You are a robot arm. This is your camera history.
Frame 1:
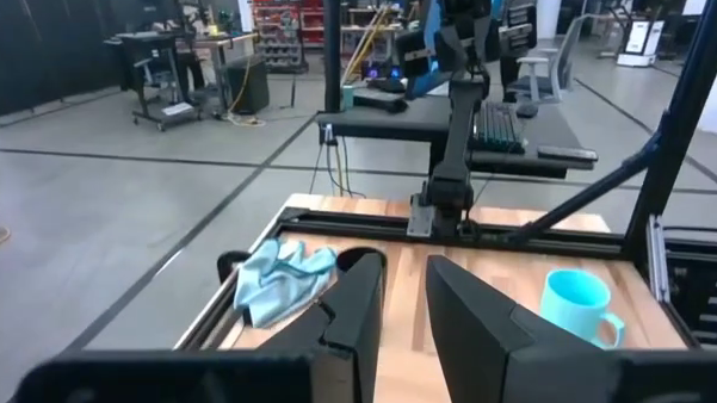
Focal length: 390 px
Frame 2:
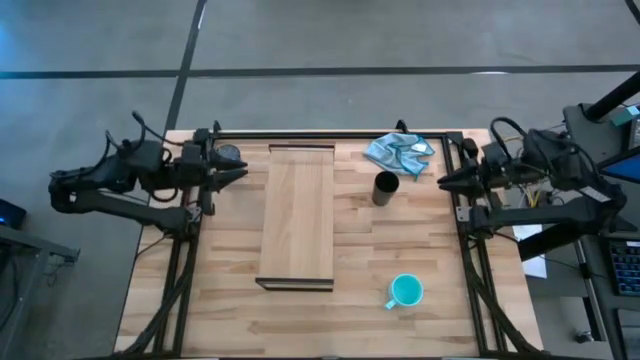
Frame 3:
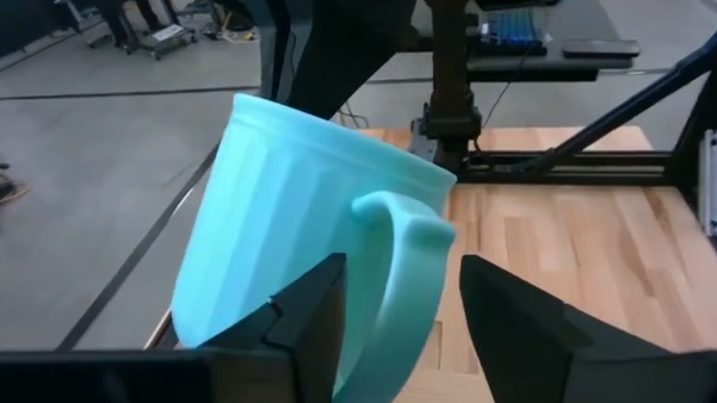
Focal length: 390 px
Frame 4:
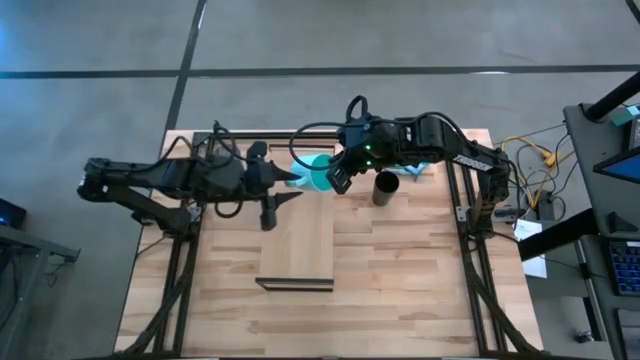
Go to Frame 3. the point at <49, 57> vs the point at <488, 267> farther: point at <49, 57>
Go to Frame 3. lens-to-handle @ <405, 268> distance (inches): 3.5
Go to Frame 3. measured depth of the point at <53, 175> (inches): 100.7
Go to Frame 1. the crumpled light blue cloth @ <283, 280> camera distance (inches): 26.1
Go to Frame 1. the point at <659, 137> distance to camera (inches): 24.0
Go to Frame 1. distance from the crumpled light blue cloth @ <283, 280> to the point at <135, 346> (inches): 52.0
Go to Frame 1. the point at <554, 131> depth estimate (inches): 41.8
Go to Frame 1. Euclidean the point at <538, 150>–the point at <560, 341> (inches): 40.3
